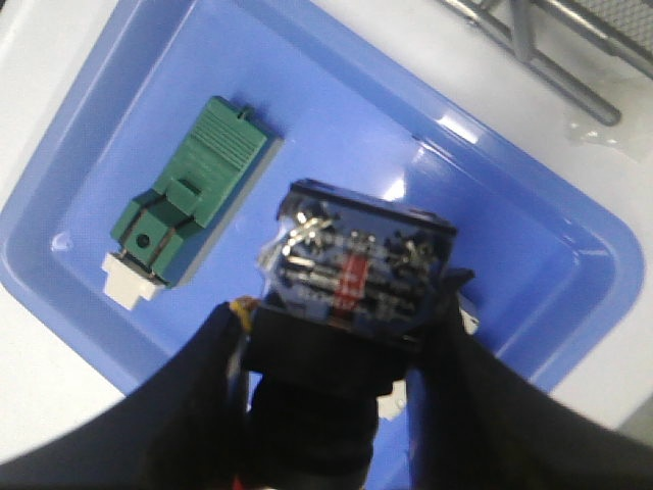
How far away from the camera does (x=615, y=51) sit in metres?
0.210

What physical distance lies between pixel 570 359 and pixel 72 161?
32.8 centimetres

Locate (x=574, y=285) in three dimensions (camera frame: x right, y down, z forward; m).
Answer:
(0.138, 0.035, 0.282)

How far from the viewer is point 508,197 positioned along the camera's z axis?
0.284 metres

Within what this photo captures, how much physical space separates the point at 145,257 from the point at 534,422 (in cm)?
26.4

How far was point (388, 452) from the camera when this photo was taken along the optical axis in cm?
32.4

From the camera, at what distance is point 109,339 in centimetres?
34.2

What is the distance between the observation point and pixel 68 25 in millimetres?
350

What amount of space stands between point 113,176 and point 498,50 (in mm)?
263

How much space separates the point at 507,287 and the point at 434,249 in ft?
0.690

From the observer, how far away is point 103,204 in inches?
13.98

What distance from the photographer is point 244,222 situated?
0.330 meters

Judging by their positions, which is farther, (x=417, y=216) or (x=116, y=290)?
(x=116, y=290)

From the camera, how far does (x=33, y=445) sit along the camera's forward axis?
0.393 meters

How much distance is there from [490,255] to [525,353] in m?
0.058

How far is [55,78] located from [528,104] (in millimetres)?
315

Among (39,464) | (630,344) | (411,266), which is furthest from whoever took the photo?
(630,344)

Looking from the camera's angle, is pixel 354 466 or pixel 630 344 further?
pixel 630 344

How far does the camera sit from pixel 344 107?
0.307 meters

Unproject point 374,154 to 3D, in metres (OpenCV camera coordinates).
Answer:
(0.029, -0.041, 0.305)

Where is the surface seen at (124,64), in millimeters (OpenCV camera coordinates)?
(-128, -100, 319)

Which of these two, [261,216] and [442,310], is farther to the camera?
[261,216]

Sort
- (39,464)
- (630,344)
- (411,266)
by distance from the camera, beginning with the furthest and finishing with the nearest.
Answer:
1. (630,344)
2. (411,266)
3. (39,464)
